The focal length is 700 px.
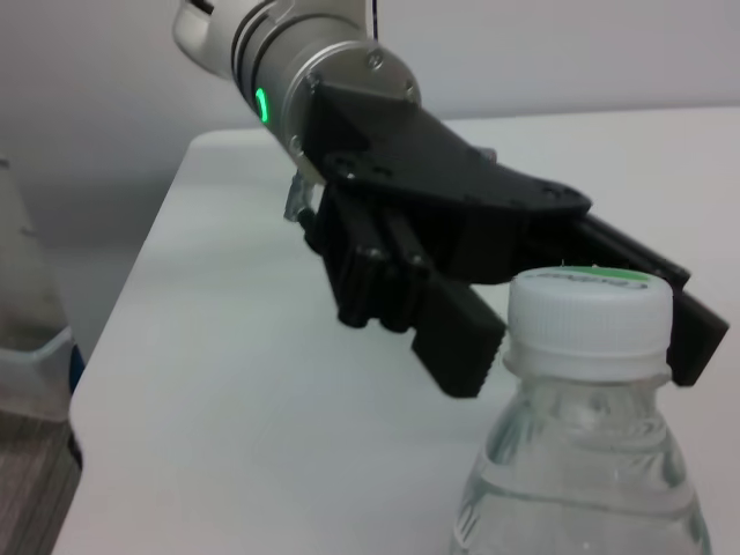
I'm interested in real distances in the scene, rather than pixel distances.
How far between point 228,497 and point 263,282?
0.598ft

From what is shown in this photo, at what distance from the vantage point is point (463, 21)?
2.262 ft

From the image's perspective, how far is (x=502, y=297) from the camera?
46.8cm

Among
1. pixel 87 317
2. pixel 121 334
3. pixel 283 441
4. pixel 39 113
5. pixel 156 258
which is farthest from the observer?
pixel 87 317

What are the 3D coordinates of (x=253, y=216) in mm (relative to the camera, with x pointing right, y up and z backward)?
(-101, 50, -569)

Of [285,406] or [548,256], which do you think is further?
[285,406]

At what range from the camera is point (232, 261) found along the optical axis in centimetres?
51.5

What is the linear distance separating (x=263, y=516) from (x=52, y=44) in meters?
0.550

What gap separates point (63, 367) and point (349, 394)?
3.287 ft

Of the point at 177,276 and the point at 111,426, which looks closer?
the point at 111,426

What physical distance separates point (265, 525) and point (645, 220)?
1.216 ft

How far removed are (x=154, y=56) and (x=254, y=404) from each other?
44.1 cm

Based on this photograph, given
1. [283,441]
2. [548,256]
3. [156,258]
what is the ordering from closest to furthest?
[548,256] < [283,441] < [156,258]

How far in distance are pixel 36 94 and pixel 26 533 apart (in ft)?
2.957

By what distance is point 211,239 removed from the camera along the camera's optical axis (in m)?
0.543

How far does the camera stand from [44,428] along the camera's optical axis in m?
1.480

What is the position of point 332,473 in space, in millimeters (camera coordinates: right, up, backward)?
(-23, -98, -353)

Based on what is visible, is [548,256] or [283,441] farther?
[283,441]

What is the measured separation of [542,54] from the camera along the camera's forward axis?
2.333 feet

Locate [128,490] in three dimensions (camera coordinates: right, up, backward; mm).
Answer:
(-123, -105, -350)

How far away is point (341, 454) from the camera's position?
14.29 inches

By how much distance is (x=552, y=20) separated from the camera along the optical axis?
69.1 centimetres

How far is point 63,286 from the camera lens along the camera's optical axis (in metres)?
0.845
